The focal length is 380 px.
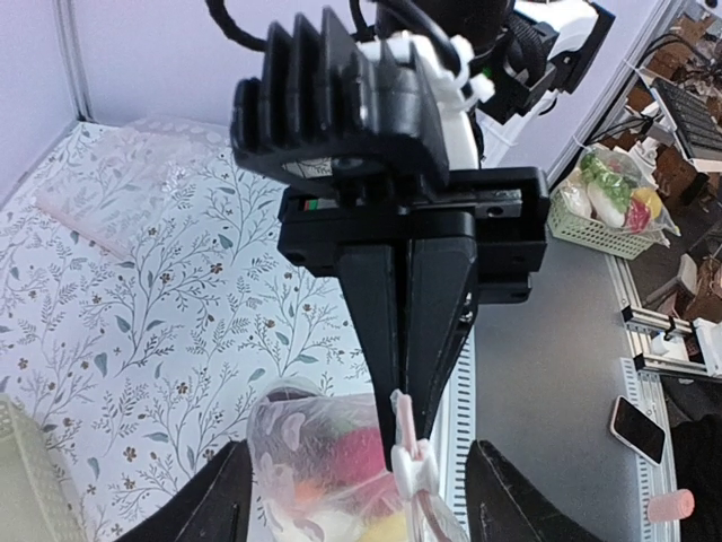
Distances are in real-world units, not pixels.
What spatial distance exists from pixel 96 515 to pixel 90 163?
23.11 inches

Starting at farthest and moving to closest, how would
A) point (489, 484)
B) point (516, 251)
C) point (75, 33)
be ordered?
point (75, 33), point (516, 251), point (489, 484)

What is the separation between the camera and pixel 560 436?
0.480 m

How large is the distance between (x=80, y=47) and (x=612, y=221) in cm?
115.2

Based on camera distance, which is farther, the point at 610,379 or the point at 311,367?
the point at 610,379

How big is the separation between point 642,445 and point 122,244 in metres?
0.899

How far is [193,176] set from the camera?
0.617 m

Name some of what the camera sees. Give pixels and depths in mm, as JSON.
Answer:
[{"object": "pink zipper", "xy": [401, 417], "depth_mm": 117}, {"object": "white slider", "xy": [416, 468], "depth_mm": 115}]

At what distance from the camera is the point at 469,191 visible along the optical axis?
0.129 m

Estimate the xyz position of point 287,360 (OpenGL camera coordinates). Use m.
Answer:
(-0.089, -0.119, -0.470)

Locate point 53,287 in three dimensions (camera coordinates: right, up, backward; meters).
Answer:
(-0.439, -0.031, -0.436)

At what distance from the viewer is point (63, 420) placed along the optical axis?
0.345 meters

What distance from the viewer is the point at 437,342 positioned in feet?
0.388

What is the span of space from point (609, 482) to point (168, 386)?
2.137 feet

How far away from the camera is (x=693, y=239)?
2517 mm

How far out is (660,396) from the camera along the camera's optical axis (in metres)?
0.563

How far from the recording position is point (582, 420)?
0.504 m

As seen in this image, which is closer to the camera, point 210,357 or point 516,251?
point 516,251
